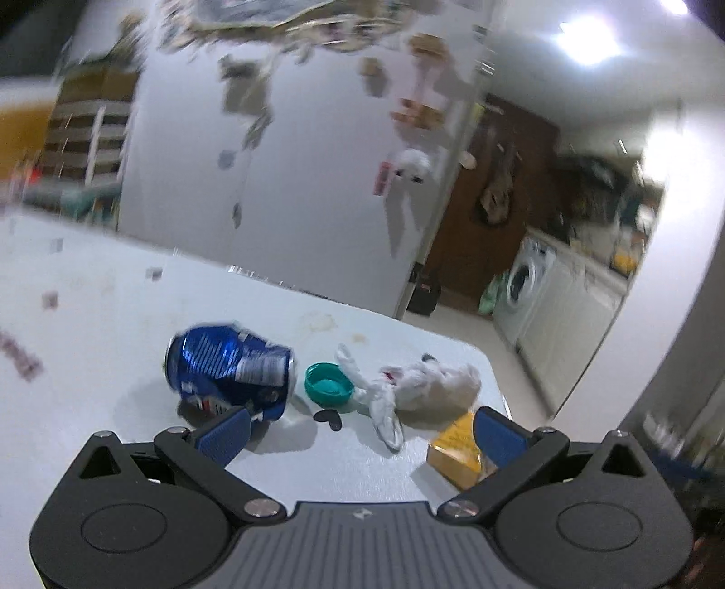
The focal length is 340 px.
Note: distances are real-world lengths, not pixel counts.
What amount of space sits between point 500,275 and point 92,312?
9.824 ft

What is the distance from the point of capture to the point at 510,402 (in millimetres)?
1823

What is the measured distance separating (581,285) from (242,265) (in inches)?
71.10

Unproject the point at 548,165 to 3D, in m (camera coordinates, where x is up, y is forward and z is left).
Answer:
(1.524, 2.498, -1.713)

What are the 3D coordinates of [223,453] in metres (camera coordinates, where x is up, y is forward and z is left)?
(-0.044, 0.109, 0.049)

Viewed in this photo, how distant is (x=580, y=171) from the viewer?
2.04 m

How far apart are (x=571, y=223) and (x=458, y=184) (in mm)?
1055

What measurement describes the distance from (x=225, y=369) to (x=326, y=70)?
94.1 centimetres

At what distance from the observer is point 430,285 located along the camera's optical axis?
2.56 m

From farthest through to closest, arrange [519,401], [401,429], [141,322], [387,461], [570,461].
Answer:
1. [519,401]
2. [141,322]
3. [401,429]
4. [387,461]
5. [570,461]

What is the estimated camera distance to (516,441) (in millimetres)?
100

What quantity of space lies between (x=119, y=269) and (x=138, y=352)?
22.2 cm

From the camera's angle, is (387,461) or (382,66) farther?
(382,66)

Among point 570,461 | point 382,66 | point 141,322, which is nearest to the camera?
point 570,461

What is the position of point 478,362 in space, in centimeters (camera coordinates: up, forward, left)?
(-4.6, 47.7, -17.2)

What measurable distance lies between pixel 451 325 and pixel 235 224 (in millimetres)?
1919

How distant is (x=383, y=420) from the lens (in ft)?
0.98

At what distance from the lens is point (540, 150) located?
2.46 metres

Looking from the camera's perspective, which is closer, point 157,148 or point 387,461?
point 387,461

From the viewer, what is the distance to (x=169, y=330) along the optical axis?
34.3 cm

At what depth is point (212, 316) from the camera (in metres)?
0.39

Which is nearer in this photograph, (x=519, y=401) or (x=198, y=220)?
(x=198, y=220)

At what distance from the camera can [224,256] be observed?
1066 mm
